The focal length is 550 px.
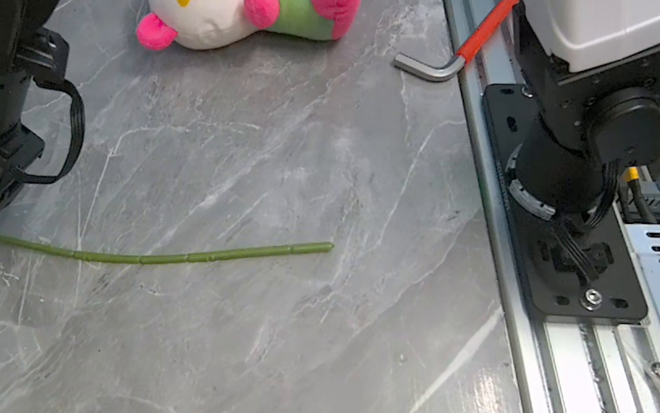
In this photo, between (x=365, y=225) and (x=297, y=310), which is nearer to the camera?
(x=297, y=310)

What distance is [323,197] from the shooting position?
0.43m

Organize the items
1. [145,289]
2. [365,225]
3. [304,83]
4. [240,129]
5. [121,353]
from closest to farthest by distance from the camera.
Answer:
[121,353] < [145,289] < [365,225] < [240,129] < [304,83]

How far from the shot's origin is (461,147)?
18.41 inches

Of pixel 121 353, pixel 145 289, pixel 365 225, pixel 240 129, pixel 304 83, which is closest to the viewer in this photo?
pixel 121 353

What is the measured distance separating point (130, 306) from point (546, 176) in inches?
11.54

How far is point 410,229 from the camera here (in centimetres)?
42.0

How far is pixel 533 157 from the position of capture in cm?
40.7

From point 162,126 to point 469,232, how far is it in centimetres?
25.8

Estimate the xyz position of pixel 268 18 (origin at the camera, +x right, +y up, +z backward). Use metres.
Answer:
(-0.056, 0.149, -0.472)

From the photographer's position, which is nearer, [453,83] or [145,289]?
[145,289]

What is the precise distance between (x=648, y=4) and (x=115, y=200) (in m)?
0.35

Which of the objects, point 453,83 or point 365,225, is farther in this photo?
point 453,83

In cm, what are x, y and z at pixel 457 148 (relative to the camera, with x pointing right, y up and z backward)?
(9.6, 4.3, -46.7)

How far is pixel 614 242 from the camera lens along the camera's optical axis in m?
0.42

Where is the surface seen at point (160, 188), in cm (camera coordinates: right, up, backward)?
(-13.7, 1.3, -42.5)

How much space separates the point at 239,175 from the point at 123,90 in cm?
14.7

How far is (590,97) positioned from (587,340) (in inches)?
5.84

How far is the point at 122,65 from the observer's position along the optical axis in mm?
503

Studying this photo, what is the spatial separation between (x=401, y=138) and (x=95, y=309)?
26.9cm

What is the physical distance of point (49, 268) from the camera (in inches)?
14.85

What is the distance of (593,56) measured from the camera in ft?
1.00

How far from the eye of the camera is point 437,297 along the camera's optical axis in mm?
391
